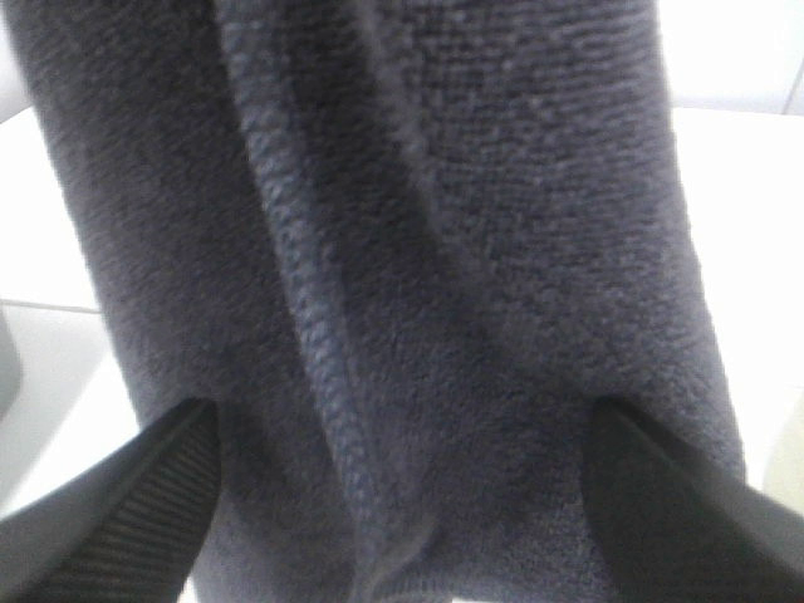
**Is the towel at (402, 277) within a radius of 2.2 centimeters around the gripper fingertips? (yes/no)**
no

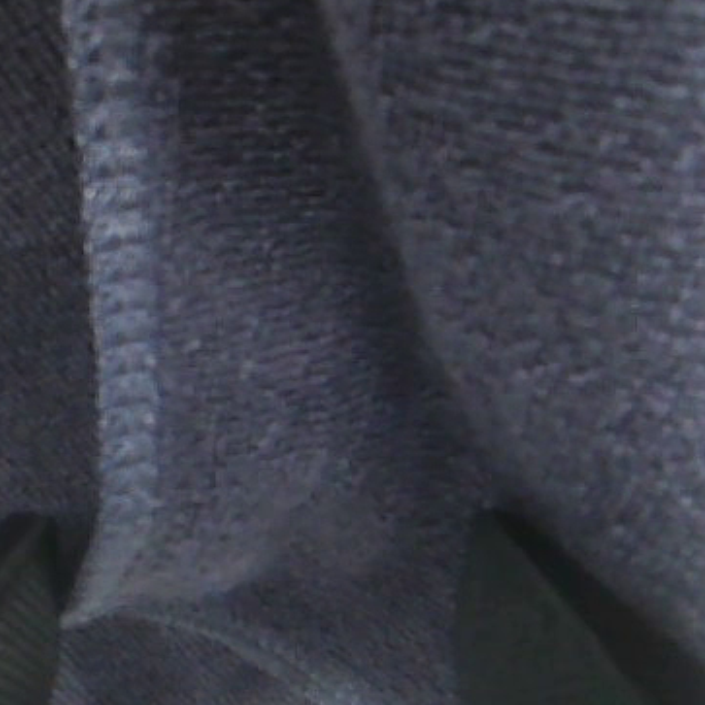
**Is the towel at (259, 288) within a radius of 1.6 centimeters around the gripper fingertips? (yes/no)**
no

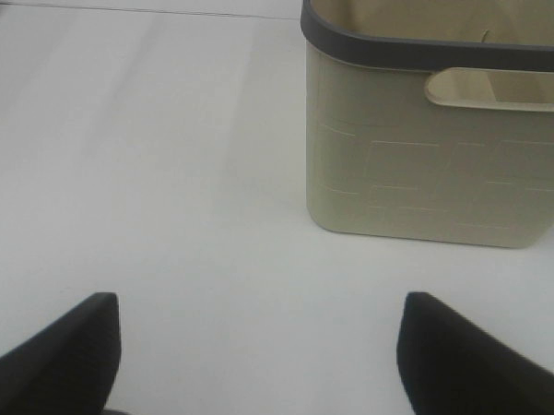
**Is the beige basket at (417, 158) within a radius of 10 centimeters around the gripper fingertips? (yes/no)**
no

